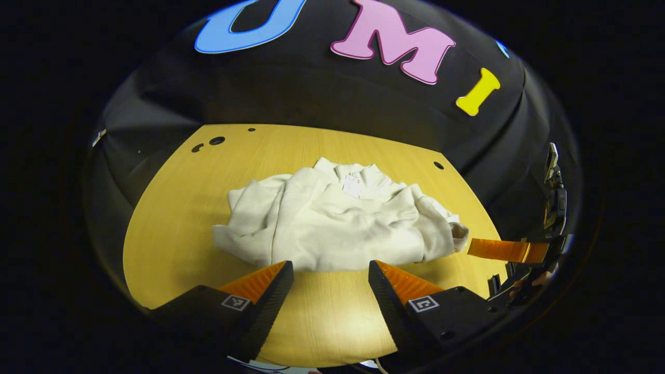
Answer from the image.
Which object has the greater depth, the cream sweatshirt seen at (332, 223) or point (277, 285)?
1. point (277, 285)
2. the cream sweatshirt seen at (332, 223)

2.

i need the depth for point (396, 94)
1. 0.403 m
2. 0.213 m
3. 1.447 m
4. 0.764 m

1.

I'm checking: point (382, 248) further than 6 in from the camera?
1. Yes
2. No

1.

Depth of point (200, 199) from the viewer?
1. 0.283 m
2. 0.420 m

1.

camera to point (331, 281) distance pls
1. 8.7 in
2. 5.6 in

1.

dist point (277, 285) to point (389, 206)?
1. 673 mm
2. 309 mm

2.

